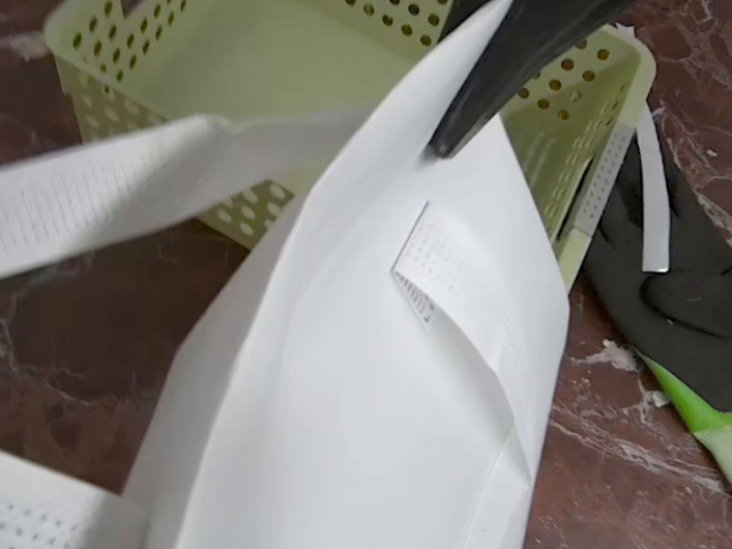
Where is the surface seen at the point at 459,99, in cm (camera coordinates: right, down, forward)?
(2.2, -4.1, 19.0)

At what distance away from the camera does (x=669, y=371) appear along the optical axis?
442mm

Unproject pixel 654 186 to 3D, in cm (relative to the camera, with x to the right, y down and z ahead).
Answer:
(18.1, -5.0, 49.0)

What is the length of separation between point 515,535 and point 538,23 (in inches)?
6.94

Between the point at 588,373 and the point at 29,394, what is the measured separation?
32.4 cm

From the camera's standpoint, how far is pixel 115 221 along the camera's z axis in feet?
0.600

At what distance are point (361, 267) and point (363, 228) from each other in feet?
0.033

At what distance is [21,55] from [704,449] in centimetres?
48.6

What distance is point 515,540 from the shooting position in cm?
27.0

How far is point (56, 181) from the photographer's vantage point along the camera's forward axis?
177 mm

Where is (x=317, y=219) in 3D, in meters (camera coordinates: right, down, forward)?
(-0.011, -0.010, 0.146)

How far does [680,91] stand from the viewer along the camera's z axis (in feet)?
1.905

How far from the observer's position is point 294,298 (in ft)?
0.494

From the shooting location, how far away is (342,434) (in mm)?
179

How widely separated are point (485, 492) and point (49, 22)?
308 millimetres

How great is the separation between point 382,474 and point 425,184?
7.8 cm

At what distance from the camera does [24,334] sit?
0.360 metres

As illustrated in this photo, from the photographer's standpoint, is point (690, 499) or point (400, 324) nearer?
point (400, 324)

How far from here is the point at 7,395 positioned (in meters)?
0.342
